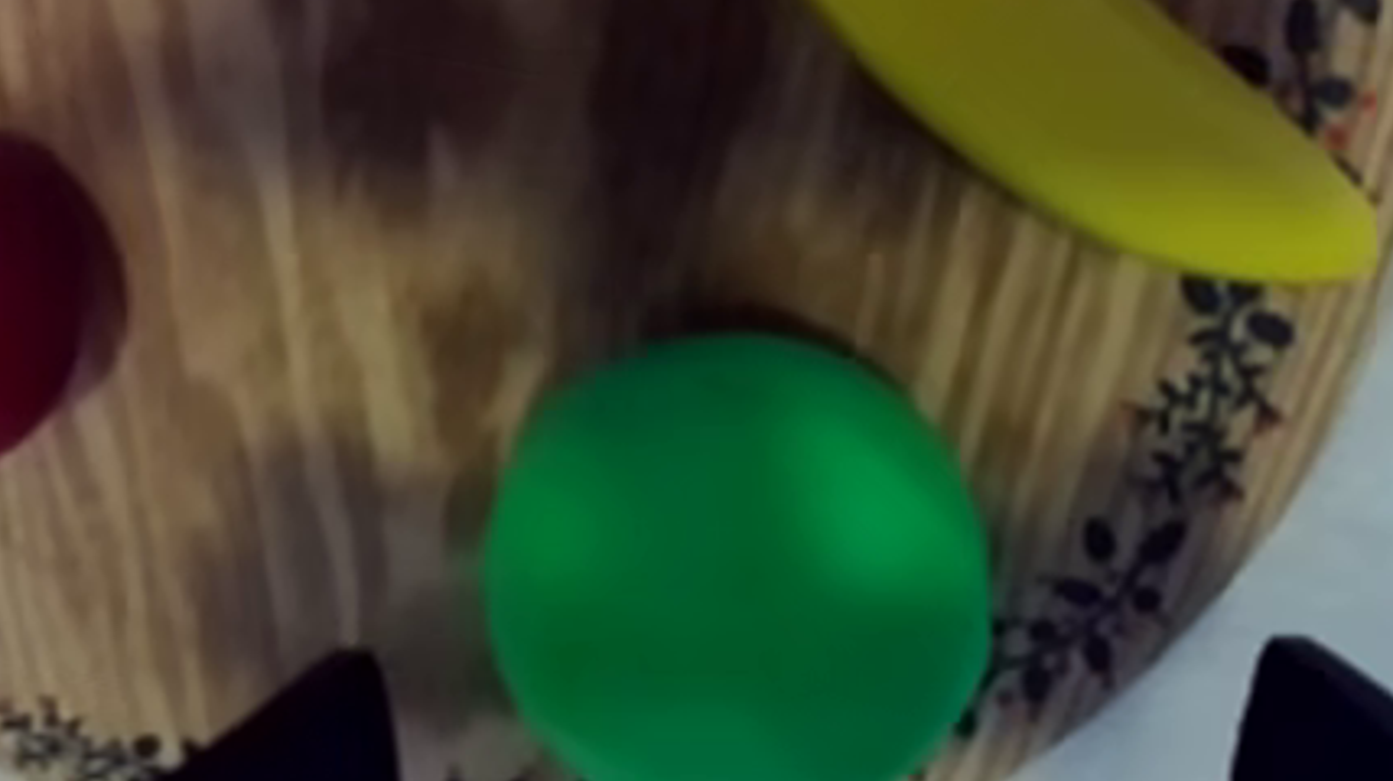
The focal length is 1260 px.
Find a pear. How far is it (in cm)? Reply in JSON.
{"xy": [737, 584], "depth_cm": 15.1}
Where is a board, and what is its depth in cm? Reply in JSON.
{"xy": [528, 177], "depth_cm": 18.5}
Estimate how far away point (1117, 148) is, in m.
0.15
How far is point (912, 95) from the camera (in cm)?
14.9
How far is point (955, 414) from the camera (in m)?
0.20
